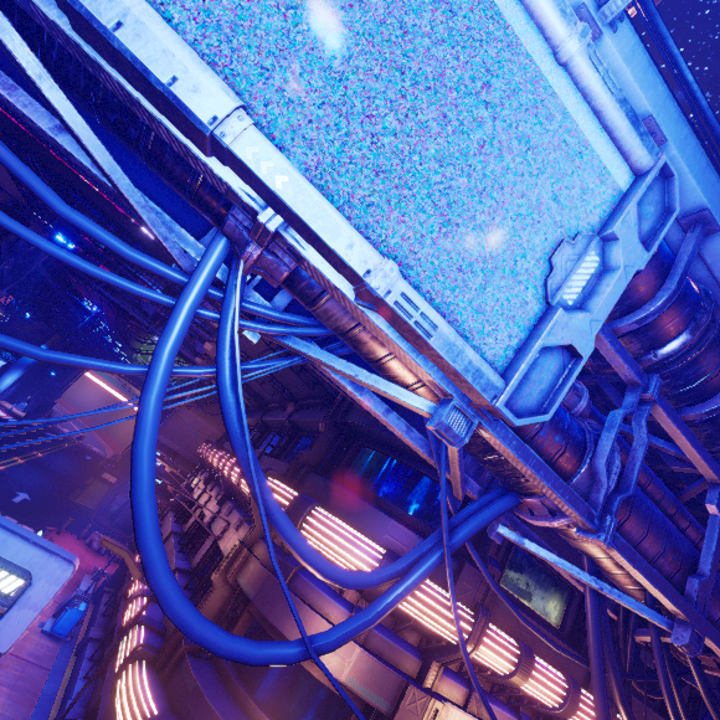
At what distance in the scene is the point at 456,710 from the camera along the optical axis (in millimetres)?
8141

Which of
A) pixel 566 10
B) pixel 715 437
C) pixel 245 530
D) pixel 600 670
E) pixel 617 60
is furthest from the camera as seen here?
pixel 245 530

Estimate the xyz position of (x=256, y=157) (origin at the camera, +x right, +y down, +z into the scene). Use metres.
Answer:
(-0.63, -1.25, 2.49)

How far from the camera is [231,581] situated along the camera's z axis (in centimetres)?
959

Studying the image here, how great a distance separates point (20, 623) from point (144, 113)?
17.7 ft

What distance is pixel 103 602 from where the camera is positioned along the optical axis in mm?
19849

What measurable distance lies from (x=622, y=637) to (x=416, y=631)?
13.0 ft

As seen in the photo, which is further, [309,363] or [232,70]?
[309,363]

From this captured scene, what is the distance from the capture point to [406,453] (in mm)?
9925

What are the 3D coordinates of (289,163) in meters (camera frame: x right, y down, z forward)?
(-0.44, -1.26, 2.58)

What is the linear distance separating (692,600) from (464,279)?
19.5ft

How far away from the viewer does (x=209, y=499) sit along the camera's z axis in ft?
55.7

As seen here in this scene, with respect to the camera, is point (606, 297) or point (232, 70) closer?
point (232, 70)

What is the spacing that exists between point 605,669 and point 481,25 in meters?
8.91

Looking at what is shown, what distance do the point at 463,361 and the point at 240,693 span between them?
29.8 feet

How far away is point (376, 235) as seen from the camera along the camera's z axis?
292cm

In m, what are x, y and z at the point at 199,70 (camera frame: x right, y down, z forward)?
(-0.91, -1.66, 2.33)

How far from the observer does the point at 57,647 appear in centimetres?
1607

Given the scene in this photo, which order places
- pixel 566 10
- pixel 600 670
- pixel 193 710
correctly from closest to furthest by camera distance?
pixel 566 10, pixel 600 670, pixel 193 710

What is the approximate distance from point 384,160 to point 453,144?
64 cm

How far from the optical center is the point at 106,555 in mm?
27507

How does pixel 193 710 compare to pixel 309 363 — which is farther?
pixel 193 710

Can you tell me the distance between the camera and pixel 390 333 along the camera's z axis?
11.9 feet
